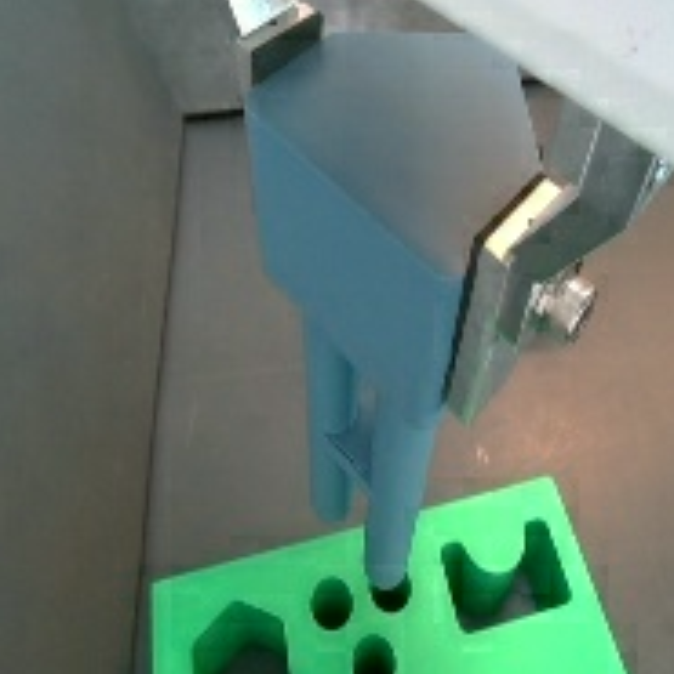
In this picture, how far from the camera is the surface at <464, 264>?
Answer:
around 4.9 inches
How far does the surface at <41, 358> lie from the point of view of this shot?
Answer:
around 14.0 inches
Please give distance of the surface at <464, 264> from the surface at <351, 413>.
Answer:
around 3.2 inches
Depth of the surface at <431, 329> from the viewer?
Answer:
around 5.2 inches
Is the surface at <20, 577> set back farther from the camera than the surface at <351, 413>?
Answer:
yes
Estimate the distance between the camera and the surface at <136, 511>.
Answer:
around 14.4 inches
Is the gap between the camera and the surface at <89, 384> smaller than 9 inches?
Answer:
no
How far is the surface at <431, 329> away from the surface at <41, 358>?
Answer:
around 12.0 inches
